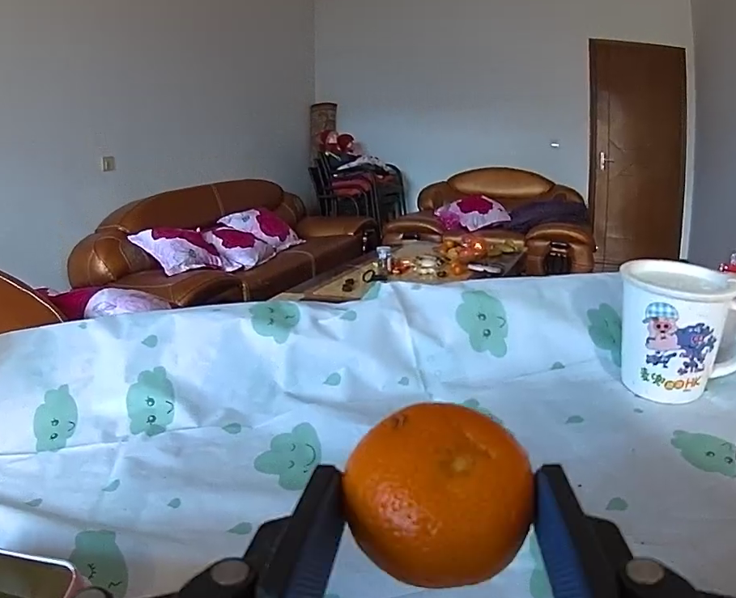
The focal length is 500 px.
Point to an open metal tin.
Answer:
(6, 571)

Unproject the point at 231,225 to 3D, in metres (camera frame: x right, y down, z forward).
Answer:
(-0.854, -0.467, 3.001)

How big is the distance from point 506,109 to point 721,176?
76.57 inches

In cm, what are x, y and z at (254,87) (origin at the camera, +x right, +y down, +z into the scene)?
(-99.2, -178.3, 384.5)

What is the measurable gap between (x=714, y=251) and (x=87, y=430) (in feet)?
13.129

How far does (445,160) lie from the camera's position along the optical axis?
14.377 feet

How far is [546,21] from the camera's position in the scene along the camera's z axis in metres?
3.739

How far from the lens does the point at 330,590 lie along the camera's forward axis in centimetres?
19.5

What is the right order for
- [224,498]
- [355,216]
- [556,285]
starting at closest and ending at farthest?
[224,498], [556,285], [355,216]

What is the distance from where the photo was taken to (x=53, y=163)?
2276 millimetres

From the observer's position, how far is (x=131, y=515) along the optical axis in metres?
0.248

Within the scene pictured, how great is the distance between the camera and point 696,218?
3.517 meters

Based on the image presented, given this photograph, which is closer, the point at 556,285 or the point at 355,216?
the point at 556,285

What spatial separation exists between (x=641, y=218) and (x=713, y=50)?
1.669m

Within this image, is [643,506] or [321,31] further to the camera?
[321,31]

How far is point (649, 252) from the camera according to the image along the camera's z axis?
387.0 centimetres

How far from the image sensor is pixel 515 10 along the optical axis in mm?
3811

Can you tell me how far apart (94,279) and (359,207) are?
2414 millimetres
